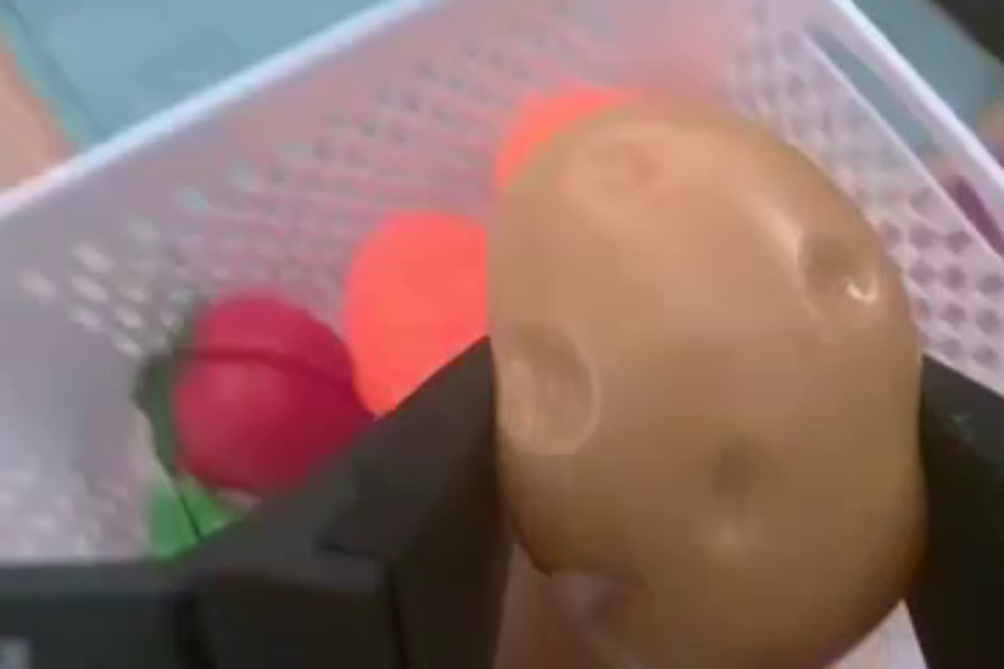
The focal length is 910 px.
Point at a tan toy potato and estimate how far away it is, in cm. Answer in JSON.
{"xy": [704, 330], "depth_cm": 7.7}
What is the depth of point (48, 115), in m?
0.269
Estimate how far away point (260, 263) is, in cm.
21.1
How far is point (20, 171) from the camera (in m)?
0.262
